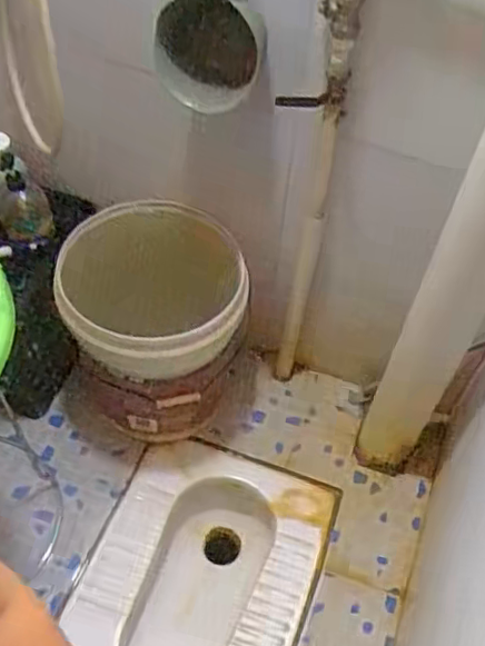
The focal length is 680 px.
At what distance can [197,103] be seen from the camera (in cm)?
107.3

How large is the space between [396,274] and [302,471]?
44.7 centimetres

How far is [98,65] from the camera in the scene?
1189 mm

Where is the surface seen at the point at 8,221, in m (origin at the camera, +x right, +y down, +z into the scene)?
(-0.422, -0.178, 1.300)

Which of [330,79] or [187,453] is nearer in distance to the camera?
[330,79]

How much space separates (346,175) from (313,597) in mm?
770

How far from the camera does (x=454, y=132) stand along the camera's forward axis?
3.465 ft

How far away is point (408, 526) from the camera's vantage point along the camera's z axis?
1.297m

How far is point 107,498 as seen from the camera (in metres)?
1.332

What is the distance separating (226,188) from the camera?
1.368 m

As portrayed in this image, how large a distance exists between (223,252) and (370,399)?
1.540 feet

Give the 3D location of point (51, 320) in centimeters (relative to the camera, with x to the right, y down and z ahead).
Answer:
(-36.5, 0.1, 134.8)

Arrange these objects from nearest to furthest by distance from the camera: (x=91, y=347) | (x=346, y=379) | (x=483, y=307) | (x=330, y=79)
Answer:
(x=330, y=79) → (x=91, y=347) → (x=483, y=307) → (x=346, y=379)

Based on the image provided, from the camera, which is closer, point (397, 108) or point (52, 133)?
point (397, 108)

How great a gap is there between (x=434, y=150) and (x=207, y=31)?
0.387 meters

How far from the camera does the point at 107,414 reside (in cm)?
136.6

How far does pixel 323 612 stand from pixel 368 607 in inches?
3.35

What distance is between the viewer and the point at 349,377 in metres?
1.471

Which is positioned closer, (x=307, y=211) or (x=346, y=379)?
(x=307, y=211)

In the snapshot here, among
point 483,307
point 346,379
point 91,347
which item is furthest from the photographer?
point 346,379

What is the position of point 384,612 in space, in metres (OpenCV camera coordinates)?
(0.261, 0.533, 1.181)

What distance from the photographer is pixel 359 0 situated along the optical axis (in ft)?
2.916

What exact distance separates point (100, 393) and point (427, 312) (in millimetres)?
675
